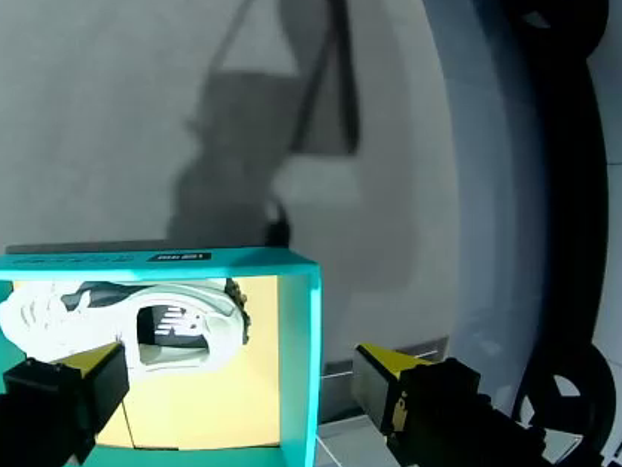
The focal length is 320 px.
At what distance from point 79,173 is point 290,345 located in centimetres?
31.3

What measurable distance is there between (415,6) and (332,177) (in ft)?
1.159

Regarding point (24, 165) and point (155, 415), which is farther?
point (155, 415)

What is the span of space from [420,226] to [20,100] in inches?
22.85

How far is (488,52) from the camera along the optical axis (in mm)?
461

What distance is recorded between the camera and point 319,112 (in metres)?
0.371

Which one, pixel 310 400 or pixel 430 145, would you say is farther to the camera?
pixel 430 145

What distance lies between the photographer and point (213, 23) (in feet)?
1.065

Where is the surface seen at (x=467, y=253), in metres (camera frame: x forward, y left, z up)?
(0.453, -0.250, -0.030)

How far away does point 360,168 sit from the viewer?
39.0cm

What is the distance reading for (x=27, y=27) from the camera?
239mm

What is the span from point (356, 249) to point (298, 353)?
0.161 metres

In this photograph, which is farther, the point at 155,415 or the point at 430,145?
the point at 430,145

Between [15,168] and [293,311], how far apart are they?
0.389m

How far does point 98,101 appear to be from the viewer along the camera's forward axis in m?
0.292

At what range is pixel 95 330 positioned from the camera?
22.4cm

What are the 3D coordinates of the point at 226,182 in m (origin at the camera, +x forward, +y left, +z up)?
(0.345, 0.094, 0.059)

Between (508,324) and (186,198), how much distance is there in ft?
1.939

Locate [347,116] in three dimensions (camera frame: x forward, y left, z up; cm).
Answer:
(38.2, -5.0, 14.7)

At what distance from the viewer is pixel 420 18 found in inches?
16.25

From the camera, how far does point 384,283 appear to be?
41.0cm
